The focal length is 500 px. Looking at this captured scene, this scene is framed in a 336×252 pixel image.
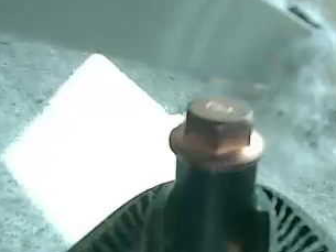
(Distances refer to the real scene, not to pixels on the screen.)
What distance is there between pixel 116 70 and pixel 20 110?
0.363 ft

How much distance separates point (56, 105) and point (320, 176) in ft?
0.740

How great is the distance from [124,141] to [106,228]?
0.927 ft

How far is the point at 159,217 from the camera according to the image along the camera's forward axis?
11.4 centimetres

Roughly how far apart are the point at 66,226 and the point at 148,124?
0.418 feet

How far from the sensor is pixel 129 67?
48.3cm

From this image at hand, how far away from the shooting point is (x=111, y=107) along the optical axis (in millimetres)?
420

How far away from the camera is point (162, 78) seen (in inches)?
18.95

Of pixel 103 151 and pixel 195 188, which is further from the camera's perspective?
pixel 103 151

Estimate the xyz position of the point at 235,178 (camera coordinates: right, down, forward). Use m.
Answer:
(0.014, 0.011, 0.106)

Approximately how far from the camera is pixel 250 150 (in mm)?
108

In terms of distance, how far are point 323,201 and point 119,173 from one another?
0.165 meters

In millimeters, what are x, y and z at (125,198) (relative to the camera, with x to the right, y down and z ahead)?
(-28, 48, 338)

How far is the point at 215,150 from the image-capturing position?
0.106 m

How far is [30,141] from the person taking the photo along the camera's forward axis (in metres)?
0.361

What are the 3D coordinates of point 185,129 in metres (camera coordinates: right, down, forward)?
(0.004, 0.001, 0.109)

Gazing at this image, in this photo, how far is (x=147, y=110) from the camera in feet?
1.408

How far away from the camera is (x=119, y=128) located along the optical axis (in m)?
0.400

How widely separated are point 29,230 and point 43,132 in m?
0.092
